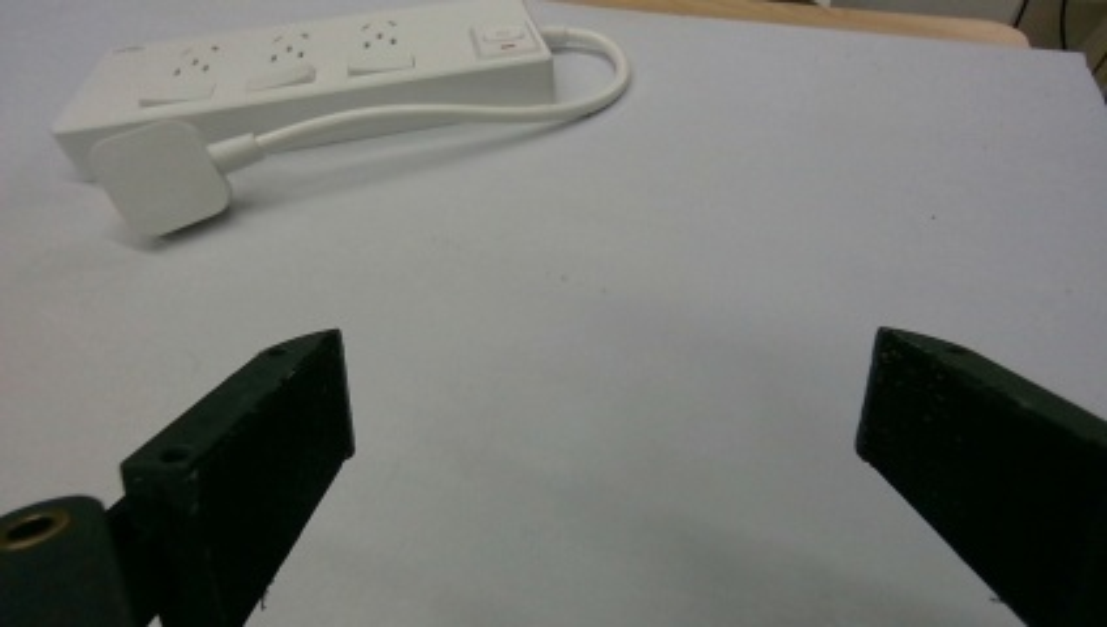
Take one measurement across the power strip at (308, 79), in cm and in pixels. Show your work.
True size ≈ 20.9 cm
Endpoints: (58, 119), (543, 42)
Size in the image = √((543 - 58)² + (119 - 42)²) = 491 px
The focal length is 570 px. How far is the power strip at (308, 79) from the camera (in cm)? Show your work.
Distance = focal length · true size / size in the image = 570 · 20.9 / 491 = 24.3 cm
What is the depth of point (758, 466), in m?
0.142
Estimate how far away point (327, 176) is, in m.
0.241
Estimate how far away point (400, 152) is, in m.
0.251
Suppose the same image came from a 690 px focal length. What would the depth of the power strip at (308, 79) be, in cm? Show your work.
Distance = focal length · true size / size in the image = 690 · 20.9 / 491 = 29.4 cm
